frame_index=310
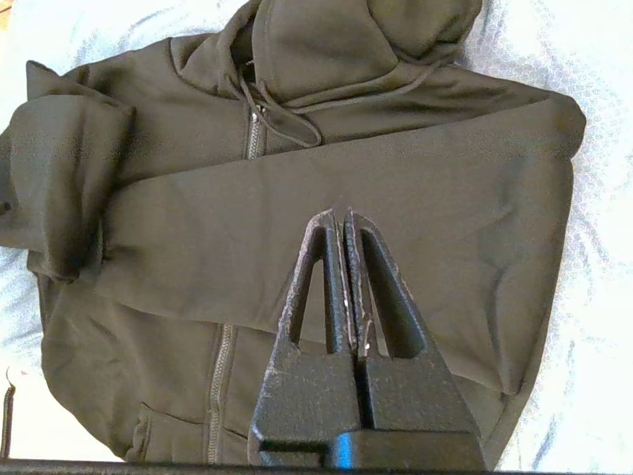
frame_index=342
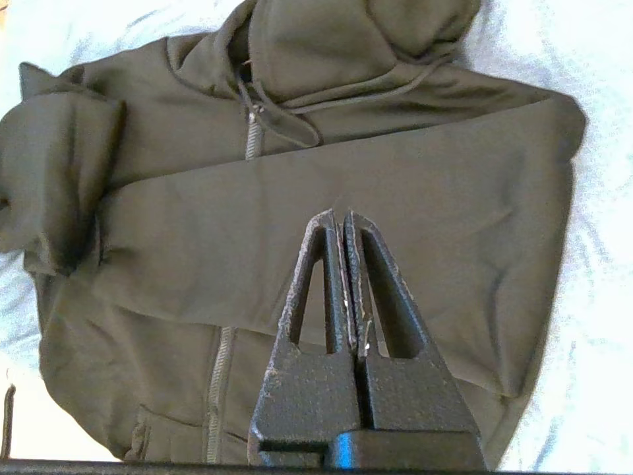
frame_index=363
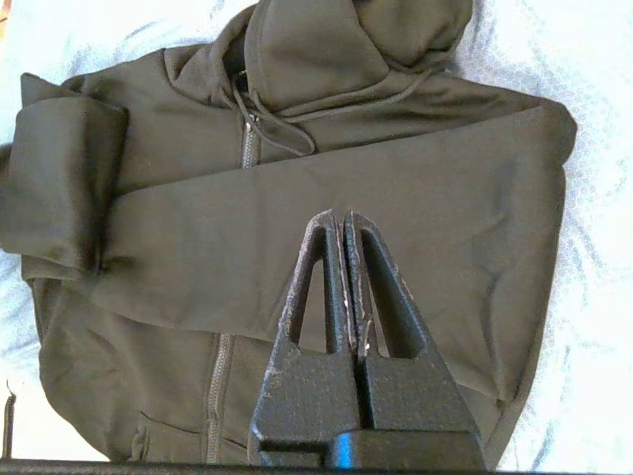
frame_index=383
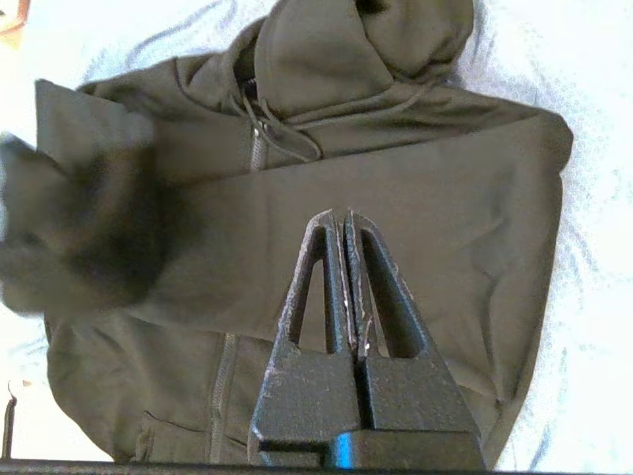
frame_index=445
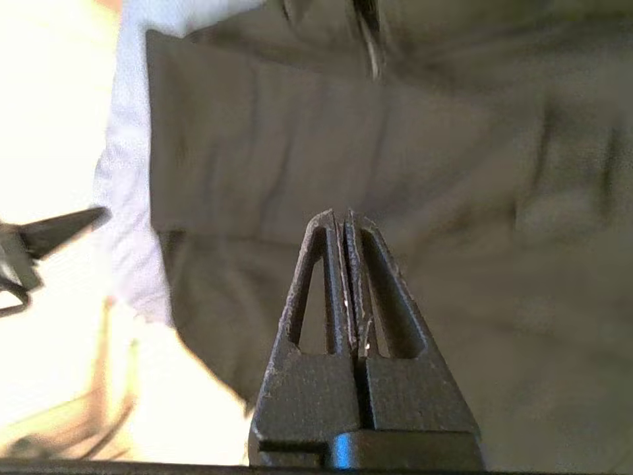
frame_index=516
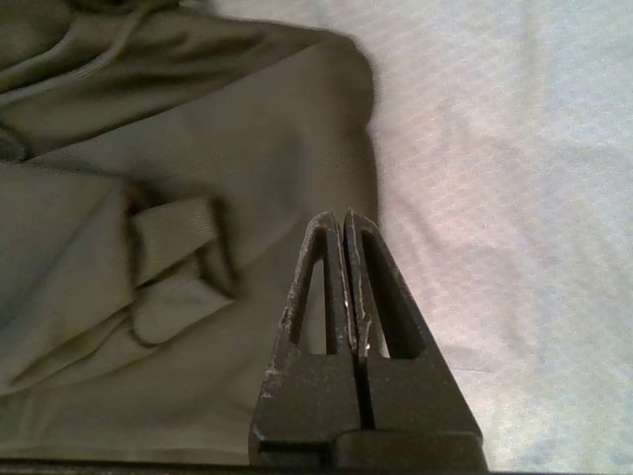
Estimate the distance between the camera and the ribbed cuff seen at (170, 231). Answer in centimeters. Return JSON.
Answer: {"estimate_cm": 23.5}
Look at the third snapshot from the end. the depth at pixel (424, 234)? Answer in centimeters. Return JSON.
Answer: {"estimate_cm": 38.0}
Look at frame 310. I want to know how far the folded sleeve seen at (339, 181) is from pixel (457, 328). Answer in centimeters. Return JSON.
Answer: {"estimate_cm": 16.5}
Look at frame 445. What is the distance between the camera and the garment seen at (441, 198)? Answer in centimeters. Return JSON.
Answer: {"estimate_cm": 35.6}
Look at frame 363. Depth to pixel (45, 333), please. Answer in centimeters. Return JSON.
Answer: {"estimate_cm": 51.1}
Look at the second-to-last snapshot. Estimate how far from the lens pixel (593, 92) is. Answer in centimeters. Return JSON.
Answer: {"estimate_cm": 30.9}
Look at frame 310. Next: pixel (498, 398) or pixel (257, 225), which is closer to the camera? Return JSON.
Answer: {"estimate": "pixel (498, 398)"}
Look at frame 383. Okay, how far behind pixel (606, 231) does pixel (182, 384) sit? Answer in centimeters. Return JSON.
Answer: {"estimate_cm": 10.0}
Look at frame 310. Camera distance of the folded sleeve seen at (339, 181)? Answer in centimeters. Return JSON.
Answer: {"estimate_cm": 39.3}
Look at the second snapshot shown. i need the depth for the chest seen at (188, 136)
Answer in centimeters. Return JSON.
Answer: {"estimate_cm": 45.1}
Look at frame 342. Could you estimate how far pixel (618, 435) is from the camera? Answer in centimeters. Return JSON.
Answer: {"estimate_cm": 34.1}
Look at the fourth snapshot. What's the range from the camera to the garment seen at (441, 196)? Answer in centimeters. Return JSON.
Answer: {"estimate_cm": 37.6}
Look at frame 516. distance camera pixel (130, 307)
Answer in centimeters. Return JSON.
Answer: {"estimate_cm": 24.1}
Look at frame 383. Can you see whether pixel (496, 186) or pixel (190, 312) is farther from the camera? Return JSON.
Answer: {"estimate": "pixel (190, 312)"}
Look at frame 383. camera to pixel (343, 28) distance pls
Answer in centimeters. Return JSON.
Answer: {"estimate_cm": 34.6}
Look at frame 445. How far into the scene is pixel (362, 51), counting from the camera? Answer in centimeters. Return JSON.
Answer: {"estimate_cm": 39.5}
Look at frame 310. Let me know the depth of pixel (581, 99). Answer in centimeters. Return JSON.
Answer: {"estimate_cm": 36.2}
